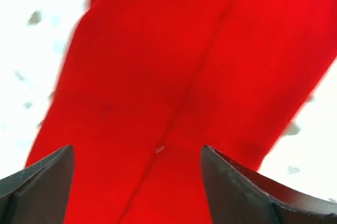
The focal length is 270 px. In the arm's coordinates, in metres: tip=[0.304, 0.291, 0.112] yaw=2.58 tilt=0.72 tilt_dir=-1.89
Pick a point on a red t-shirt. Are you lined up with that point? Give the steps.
Red t-shirt: pixel (174, 76)
Where the gripper would land if lowered vertically: (160, 121)
Offset right in the image ≈ 0.013 m
Offset up in the image ≈ 0.040 m
Image right, in the arm's axes = (cos(yaw), sin(yaw)) = (cos(2.58), sin(2.58)) = (-0.846, 0.533)
Image up, in the arm's axes = (-sin(yaw), cos(yaw)) = (-0.533, -0.846)
Move = offset right × image right + offset up × image up = 0.013 × (-0.846, 0.533) + 0.040 × (-0.533, -0.846) = (-0.032, -0.027) m
Goal = tip + move = (0.304, 0.291) + (-0.032, -0.027) = (0.272, 0.264) m
Distance to move = √((-0.032)² + (-0.027)²) = 0.042 m
Lined up (within 0.02 m)? 0.042 ≥ 0.02, so no
